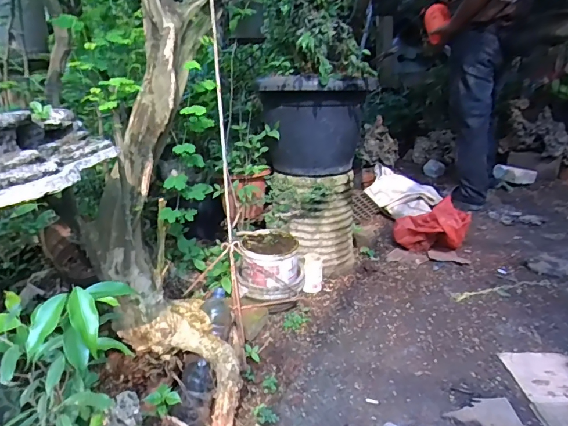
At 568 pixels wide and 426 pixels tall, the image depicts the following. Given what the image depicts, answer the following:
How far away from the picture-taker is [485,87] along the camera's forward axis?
1595 mm

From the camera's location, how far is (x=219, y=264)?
1293 millimetres

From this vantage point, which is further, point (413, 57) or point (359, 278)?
point (413, 57)

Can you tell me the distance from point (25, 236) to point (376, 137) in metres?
1.658

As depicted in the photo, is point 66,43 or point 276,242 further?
point 276,242

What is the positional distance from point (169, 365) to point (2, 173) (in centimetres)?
63.8

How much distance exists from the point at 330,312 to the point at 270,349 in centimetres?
23.8

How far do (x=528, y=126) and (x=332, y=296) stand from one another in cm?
133.2

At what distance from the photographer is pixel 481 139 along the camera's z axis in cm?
171.3

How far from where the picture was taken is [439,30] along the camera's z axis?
67.13 inches

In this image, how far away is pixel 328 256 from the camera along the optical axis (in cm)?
145.8

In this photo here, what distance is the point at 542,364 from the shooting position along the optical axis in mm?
1070

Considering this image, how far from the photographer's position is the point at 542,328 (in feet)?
3.954

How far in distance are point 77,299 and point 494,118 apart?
2245 mm

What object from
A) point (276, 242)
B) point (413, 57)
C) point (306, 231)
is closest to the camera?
point (276, 242)

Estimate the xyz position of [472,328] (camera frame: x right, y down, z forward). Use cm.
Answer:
(54.5, 33.5, 121.6)

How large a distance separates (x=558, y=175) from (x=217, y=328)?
181.4 cm

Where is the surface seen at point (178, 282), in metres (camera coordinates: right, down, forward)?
(-0.334, 0.221, 1.326)

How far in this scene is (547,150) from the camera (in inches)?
77.95

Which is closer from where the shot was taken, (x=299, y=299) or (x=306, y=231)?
(x=299, y=299)

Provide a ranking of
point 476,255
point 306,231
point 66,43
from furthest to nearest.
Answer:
1. point 476,255
2. point 306,231
3. point 66,43

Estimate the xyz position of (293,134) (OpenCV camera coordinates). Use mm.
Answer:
(28, -249, 1330)

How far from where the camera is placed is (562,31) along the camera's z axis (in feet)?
5.342
